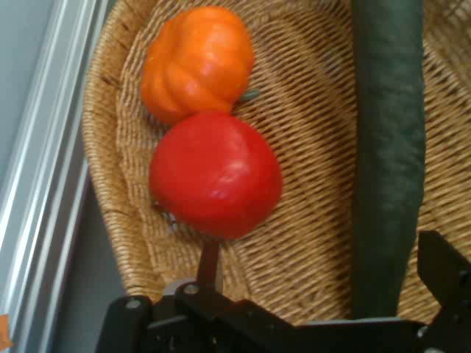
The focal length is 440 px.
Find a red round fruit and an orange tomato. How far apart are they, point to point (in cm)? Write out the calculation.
Red round fruit: at (215, 175), depth: about 24.5 cm
Orange tomato: at (196, 62), depth: about 26.8 cm
Difference in the image plane: about 6.9 cm
Depth difference = 26.8 - 24.5 = 2.3 cm
Straight-line distance = sqrt(difference in the image plane^2 + depth difference^2) = sqrt(6.9^2 + 2.3^2) = 7.3 cm
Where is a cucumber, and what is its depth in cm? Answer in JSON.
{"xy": [387, 148], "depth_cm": 23.0}
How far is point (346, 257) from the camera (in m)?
0.267
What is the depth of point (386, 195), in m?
0.228
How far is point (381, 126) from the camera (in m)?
0.232
